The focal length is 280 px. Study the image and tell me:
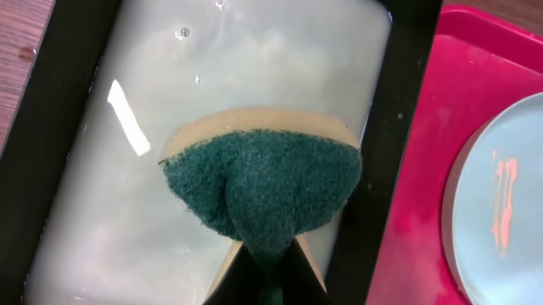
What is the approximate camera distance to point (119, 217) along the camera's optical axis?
163 mm

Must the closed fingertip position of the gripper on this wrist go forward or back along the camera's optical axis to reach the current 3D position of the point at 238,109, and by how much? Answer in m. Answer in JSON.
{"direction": "forward", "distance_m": 0.081}

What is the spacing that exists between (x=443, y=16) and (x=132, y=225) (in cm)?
24.6

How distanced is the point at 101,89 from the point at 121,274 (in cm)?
11.1

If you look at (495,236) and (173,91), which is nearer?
(173,91)

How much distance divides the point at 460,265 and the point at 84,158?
0.26 m

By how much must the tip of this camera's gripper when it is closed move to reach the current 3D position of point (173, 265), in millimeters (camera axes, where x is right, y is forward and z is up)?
(-60, 73, -35)

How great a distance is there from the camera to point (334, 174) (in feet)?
0.26

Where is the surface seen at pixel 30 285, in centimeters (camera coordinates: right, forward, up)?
(-13.6, 15.3, -7.4)

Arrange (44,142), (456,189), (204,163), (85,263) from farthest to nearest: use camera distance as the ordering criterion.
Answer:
(456,189) > (85,263) > (44,142) > (204,163)

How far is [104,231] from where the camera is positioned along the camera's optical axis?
16.1 cm

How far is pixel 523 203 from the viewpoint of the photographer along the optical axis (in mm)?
208

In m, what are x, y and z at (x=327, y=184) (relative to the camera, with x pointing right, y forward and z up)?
(0.015, 0.078, -0.009)

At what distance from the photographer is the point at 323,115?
17.7 centimetres

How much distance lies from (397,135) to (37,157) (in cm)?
19.2

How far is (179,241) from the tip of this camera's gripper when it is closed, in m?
0.10

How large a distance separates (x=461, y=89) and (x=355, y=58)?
86 millimetres

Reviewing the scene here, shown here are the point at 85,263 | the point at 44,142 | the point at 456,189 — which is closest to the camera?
the point at 44,142

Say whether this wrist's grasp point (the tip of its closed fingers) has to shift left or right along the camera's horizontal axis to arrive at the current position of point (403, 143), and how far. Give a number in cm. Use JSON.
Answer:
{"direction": "right", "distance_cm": 7.4}

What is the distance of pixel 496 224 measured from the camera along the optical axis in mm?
204

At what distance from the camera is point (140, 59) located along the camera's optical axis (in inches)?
6.58

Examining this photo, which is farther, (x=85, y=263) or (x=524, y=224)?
(x=524, y=224)

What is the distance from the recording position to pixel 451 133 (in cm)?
20.1

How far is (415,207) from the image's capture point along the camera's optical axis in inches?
7.71

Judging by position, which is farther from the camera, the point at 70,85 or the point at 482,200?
the point at 482,200

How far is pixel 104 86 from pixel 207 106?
61mm

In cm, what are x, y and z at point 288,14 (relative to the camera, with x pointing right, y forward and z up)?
(1.0, 18.3, 9.2)
